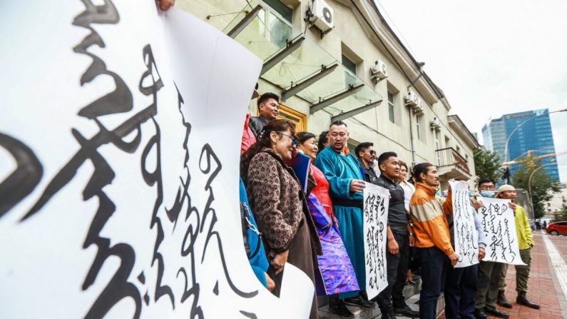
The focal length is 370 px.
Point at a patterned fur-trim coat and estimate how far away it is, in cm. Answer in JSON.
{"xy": [278, 203], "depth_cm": 225.7}
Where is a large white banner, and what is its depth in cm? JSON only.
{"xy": [375, 237], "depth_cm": 325.0}
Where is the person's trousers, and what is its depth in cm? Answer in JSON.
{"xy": [395, 276], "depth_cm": 347.6}
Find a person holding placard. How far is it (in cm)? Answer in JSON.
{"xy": [346, 203], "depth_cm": 333.2}
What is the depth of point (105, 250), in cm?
110.1
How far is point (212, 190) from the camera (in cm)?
142.7
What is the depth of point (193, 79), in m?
1.41
